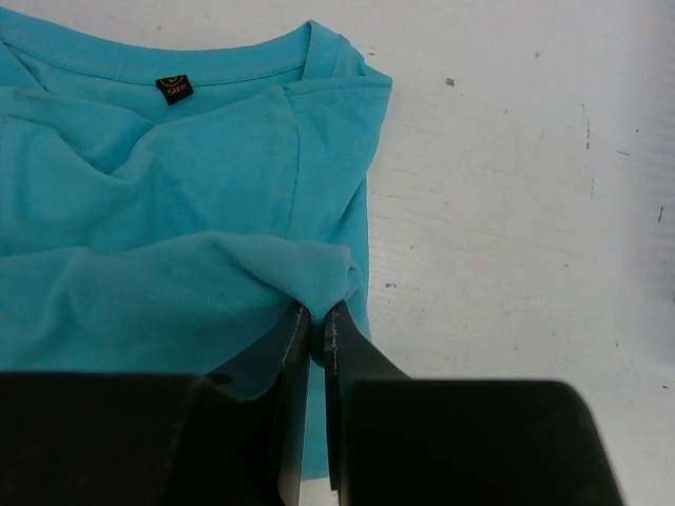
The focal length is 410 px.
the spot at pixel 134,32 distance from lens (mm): 229
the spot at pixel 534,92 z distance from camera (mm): 286
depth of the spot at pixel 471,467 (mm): 30
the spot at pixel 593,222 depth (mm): 291
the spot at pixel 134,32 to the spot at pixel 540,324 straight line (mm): 308
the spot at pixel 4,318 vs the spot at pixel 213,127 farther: spot at pixel 213,127
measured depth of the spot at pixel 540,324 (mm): 277
